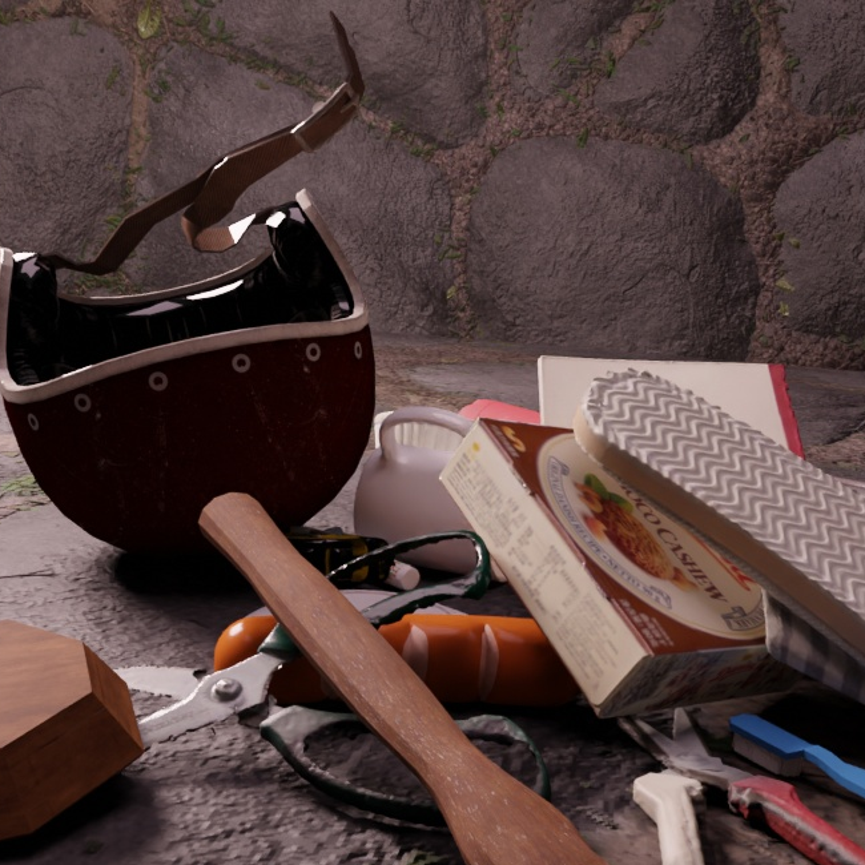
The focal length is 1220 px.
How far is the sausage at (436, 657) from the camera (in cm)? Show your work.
Edge pixels: (214, 657), (561, 660)
Actual size parallel to the image plane ≈ 15.2 cm
Apparent size = √((561 - 214)² + (660 - 657)²) = 347 px
Depth = focal length · actual size / apparent size = 1220 · 15.2 / 347 = 53.4 cm
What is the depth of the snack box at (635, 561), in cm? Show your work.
Edge pixels: (477, 421), (793, 682)
Actual size parallel to the image plane ≈ 19.1 cm
Apparent size = √((793 - 477)² + (682 - 421)²) = 410 px
Depth = focal length · actual size / apparent size = 1220 · 19.1 / 410 = 56.8 cm
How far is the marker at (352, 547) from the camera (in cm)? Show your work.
Edge pixels: (290, 539), (419, 572)
Actual size parallel to the image plane ≈ 8.2 cm
Apparent size = √((419 - 290)² + (572 - 539)²) = 133 px
Depth = focal length · actual size / apparent size = 1220 · 8.2 / 133 = 75.2 cm
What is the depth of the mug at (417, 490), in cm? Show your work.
Edge pixels: (419, 405), (421, 569)
Actual size parallel to the image plane ≈ 10.0 cm
Apparent size = √((421 - 419)² + (569 - 405)²) = 164 px
Depth = focal length · actual size / apparent size = 1220 · 10.0 / 164 = 74.4 cm
